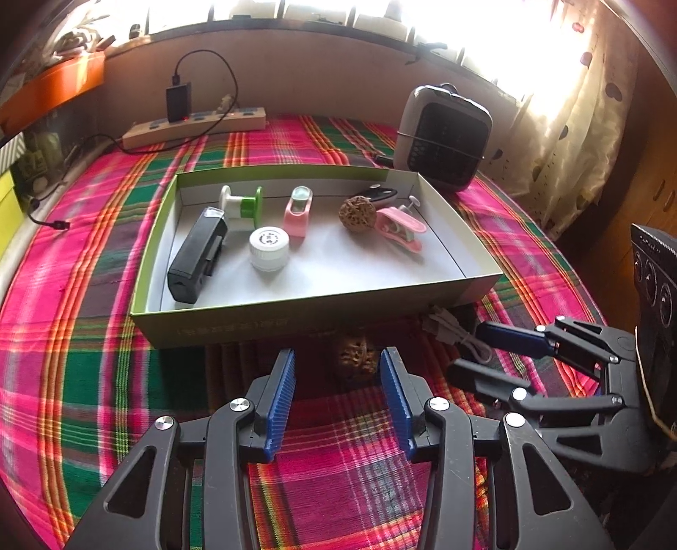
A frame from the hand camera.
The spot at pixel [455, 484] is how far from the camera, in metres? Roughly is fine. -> 0.04 metres.
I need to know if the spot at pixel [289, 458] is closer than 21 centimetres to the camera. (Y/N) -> Y.
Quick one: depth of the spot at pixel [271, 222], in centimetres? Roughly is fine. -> 21 centimetres.
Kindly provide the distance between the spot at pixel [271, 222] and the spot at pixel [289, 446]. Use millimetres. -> 167 millimetres.
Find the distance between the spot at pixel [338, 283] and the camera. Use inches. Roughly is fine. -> 7 inches.
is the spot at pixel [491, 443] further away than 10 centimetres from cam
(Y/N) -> N.
